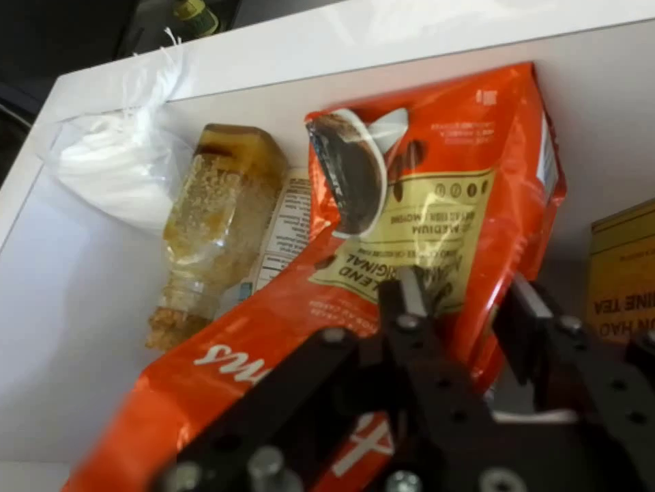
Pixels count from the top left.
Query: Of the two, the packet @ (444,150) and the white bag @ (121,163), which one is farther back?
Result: white bag
